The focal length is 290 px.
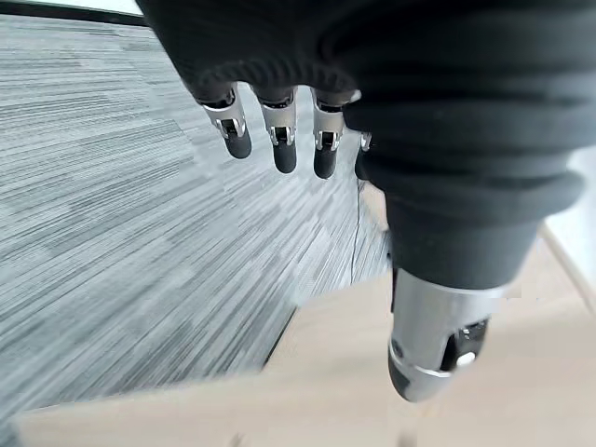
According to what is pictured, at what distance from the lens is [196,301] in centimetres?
83.5

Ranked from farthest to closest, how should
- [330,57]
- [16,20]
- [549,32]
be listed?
[16,20], [330,57], [549,32]

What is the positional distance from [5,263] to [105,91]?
57.6cm

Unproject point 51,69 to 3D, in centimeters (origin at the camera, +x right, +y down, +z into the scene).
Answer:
(-66.7, -45.0, 76.5)

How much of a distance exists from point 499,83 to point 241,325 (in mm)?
962

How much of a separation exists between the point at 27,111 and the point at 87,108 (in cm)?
14.3

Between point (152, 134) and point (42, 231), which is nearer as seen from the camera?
point (42, 231)

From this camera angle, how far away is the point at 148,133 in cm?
92.4

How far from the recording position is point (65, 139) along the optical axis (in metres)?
0.729

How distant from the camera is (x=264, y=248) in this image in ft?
3.806

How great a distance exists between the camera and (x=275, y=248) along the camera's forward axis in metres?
1.214

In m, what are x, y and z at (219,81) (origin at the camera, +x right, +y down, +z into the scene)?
(-0.027, -0.051, 0.094)

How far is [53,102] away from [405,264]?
3.300 feet

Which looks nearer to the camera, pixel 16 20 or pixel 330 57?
pixel 330 57

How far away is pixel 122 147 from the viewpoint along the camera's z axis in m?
0.836

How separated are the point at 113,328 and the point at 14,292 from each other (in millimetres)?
188

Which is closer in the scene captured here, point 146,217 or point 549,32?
point 549,32

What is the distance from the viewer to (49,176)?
2.196 ft

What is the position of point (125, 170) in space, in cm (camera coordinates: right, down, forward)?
(-49.8, -19.2, 81.6)

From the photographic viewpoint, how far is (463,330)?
6.5 cm

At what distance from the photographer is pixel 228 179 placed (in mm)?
1145

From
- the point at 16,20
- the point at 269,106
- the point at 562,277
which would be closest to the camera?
the point at 269,106

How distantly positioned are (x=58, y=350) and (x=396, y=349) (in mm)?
729
